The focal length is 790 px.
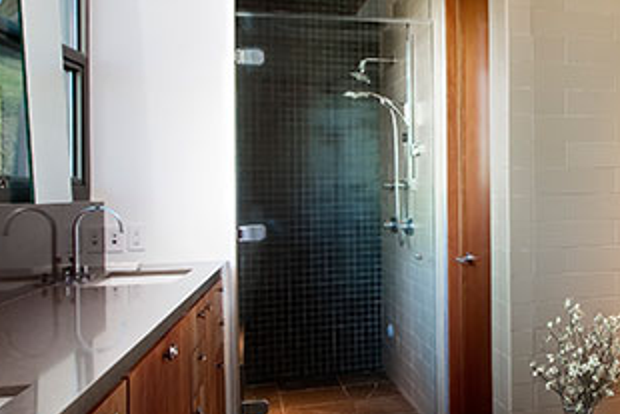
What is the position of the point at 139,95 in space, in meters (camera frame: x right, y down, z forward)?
(-0.76, -0.50, 3.91)

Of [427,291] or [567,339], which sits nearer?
[567,339]

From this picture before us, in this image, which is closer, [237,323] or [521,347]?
[521,347]

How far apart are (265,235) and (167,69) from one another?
0.94 m

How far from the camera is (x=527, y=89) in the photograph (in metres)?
3.01

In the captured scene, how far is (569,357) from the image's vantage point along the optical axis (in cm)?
287

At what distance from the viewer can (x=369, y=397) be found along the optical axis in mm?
4533

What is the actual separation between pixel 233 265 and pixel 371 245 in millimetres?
969

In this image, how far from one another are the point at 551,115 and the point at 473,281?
104 cm

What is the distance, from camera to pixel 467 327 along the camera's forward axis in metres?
3.85

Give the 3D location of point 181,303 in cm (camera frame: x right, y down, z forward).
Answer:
(-38, 30, 248)

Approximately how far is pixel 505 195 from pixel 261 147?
1592 millimetres

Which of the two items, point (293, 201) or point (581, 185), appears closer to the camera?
point (581, 185)

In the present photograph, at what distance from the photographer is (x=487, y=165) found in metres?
3.51

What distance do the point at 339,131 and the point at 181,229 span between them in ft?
3.68

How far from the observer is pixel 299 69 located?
4.36 meters

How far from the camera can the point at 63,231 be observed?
3476mm

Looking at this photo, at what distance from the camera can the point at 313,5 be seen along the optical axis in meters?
4.52

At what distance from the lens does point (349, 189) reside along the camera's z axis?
15.0 ft

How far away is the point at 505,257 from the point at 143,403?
1.61 metres

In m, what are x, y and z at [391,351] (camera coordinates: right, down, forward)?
(0.48, 0.85, 4.57)
